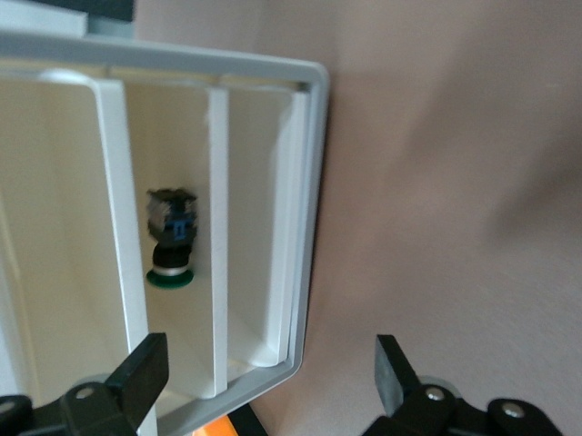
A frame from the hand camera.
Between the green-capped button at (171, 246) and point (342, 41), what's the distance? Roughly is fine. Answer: 8 in
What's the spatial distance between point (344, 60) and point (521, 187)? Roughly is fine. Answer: 6 in
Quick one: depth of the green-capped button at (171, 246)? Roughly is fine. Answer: 11 in
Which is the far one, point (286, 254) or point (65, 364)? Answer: point (65, 364)
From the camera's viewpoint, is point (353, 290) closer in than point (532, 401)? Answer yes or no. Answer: no
